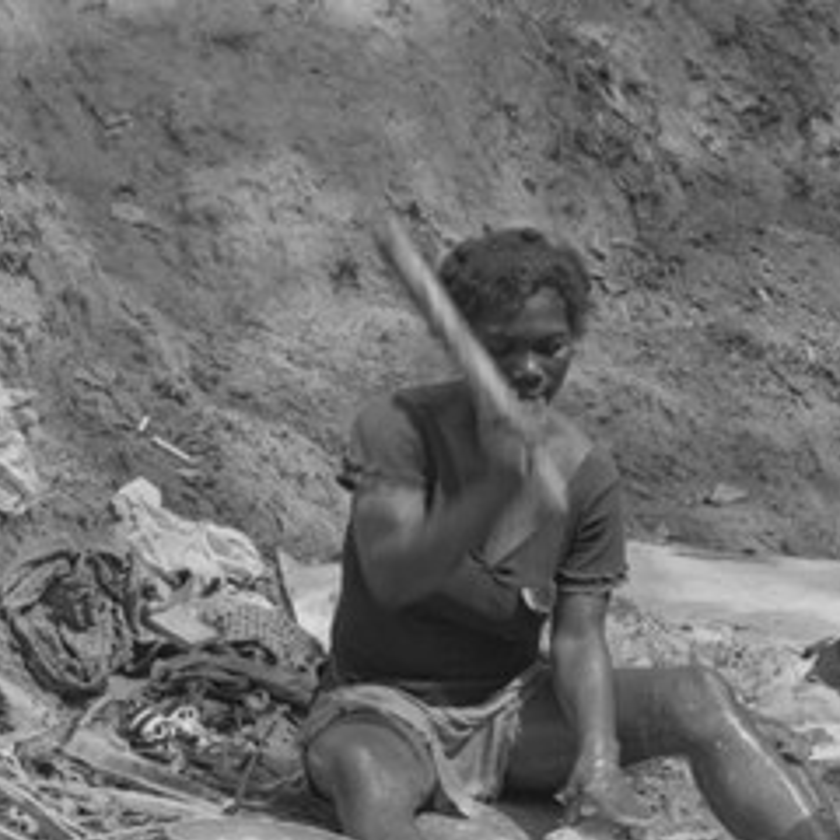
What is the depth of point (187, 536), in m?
6.430
